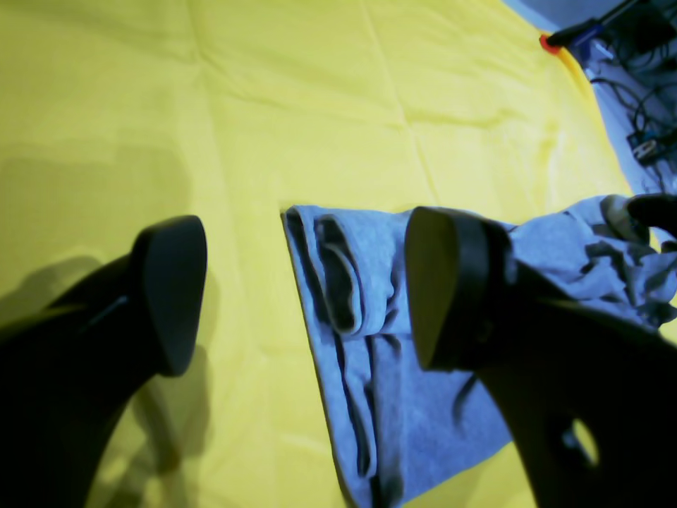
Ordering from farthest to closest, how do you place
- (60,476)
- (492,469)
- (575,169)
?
(575,169) → (492,469) → (60,476)

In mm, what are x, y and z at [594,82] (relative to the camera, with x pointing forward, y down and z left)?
(1033, -444, -658)

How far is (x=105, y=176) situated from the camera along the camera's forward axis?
0.681 feet

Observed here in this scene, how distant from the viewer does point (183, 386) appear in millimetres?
195

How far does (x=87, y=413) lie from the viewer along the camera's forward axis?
6.5cm

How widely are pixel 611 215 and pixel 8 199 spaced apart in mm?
698

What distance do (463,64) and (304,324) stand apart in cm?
47.3

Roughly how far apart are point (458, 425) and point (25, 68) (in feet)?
1.161

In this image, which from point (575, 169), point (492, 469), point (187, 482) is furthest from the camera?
point (575, 169)

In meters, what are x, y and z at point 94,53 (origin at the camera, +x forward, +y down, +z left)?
(0.229, -0.125, 0.152)

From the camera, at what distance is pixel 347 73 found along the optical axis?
0.376 m

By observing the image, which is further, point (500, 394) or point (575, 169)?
point (575, 169)

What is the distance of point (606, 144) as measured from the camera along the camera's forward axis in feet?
2.737

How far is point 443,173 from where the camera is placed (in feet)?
1.367

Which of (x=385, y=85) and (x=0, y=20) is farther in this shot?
(x=385, y=85)

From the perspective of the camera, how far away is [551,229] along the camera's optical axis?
47.4cm

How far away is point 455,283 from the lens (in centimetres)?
7.7

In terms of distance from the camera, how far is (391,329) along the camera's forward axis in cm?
25.2

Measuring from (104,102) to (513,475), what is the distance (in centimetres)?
40.5

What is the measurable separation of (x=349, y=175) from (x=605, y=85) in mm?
1117

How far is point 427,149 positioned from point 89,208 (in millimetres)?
325

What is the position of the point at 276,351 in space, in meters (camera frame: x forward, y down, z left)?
(0.232, 0.060, 0.038)

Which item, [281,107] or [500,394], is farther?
[281,107]
